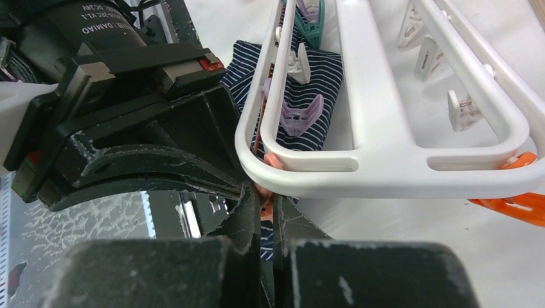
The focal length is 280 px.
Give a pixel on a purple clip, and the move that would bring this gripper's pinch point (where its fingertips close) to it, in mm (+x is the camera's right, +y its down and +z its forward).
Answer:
(297, 117), offset (29, -56, 140)

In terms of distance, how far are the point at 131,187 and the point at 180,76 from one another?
6.0cm

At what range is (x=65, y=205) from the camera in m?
0.118

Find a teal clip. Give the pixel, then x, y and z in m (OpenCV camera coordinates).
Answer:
(310, 22), at (0.044, -0.151, 0.315)

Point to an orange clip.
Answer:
[514, 200]

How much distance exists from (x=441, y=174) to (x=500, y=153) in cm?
2.6

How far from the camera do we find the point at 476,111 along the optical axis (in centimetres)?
13.6

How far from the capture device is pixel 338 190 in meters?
0.108

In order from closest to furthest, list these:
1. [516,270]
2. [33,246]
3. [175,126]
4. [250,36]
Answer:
[175,126], [516,270], [250,36], [33,246]

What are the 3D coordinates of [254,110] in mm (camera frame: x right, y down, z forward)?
(-8, -23, 143)

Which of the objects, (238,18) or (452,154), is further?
(238,18)

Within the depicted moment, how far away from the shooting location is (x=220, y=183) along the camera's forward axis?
0.156 metres

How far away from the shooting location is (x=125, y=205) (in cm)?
40.7

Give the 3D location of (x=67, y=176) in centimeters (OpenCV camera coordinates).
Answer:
(-7.6, 0.8, 10.3)

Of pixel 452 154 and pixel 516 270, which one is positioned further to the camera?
pixel 516 270

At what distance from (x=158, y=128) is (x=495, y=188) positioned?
0.136 meters

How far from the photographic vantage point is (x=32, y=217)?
508 mm

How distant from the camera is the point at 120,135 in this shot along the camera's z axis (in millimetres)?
108

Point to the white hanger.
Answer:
(385,160)

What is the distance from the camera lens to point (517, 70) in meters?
0.244

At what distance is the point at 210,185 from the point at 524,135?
0.144 m
